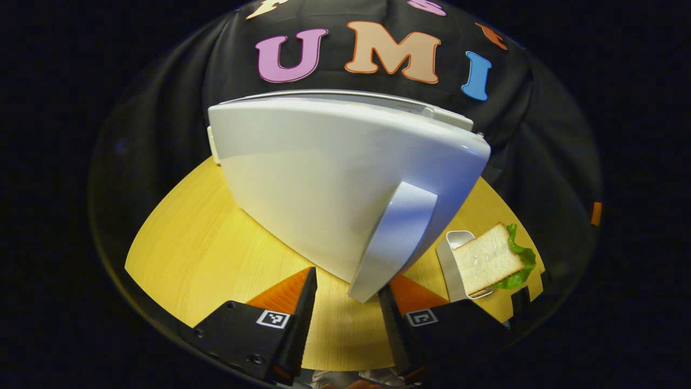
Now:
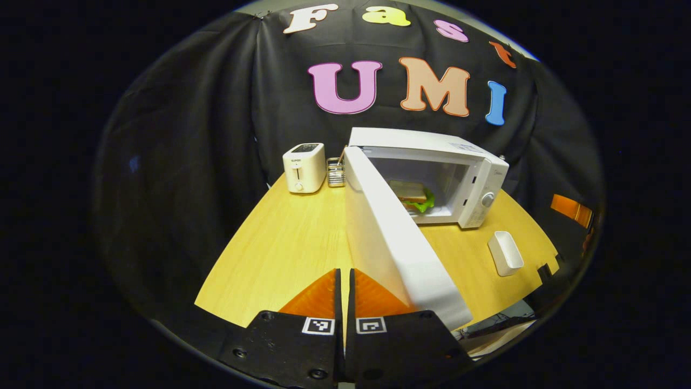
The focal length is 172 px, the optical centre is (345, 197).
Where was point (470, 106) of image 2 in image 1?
[440, 73]
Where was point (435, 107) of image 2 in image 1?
[390, 70]
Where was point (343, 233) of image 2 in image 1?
[232, 212]
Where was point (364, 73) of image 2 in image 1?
[308, 40]
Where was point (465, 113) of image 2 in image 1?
[433, 80]
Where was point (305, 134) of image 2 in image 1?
hidden
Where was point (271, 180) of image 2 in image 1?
hidden
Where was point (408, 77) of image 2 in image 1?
[356, 39]
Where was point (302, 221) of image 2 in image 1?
[206, 196]
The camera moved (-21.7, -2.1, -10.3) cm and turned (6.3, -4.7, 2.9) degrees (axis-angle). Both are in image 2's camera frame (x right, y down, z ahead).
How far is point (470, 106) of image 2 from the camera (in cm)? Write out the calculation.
Same point in image 1: (440, 73)
Lens distortion: too large to triangulate
Depth by eye ≈ 53.6 cm
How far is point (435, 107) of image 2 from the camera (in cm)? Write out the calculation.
Same point in image 1: (390, 70)
Lens distortion: too large to triangulate
Depth by eye ≈ 57.7 cm
